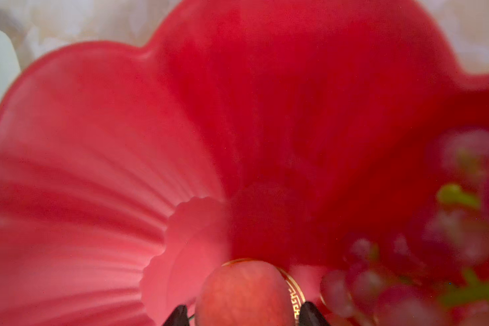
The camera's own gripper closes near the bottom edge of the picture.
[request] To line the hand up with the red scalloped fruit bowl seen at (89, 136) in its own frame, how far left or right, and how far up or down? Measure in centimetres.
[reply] Left by 6.0 cm; up by 6.5 cm.
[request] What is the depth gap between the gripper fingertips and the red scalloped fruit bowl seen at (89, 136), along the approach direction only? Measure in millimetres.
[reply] 27 mm.
